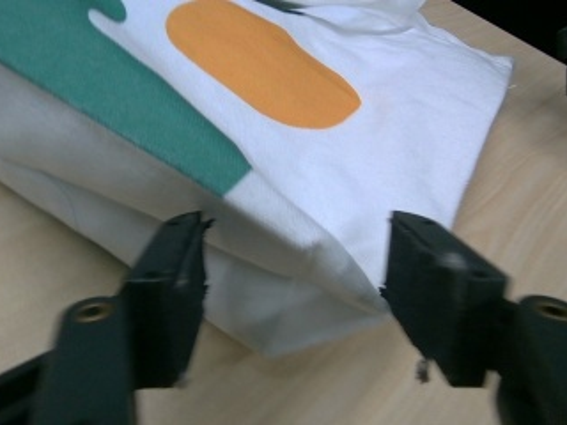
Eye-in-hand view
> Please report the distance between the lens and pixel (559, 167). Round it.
Roughly 0.30 metres.
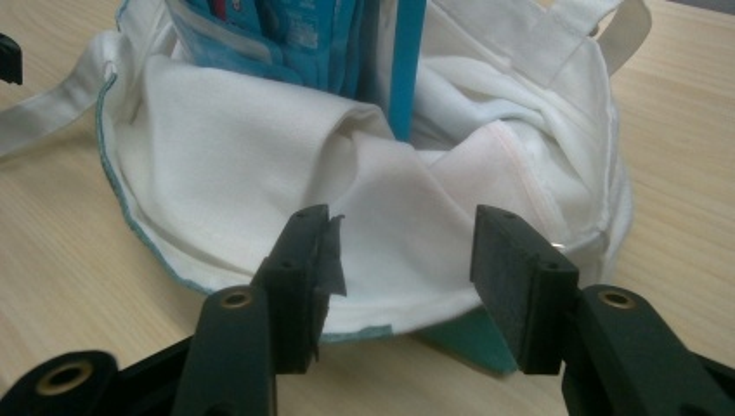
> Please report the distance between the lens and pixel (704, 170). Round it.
Roughly 0.22 metres.
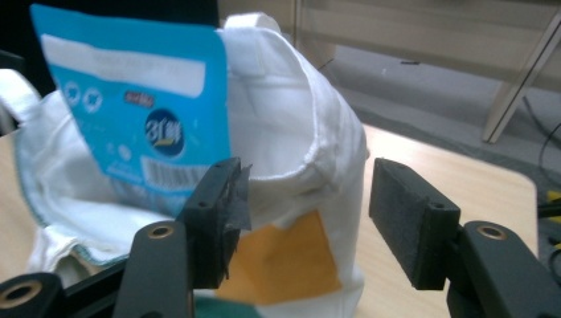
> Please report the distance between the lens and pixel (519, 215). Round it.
Roughly 0.37 metres.
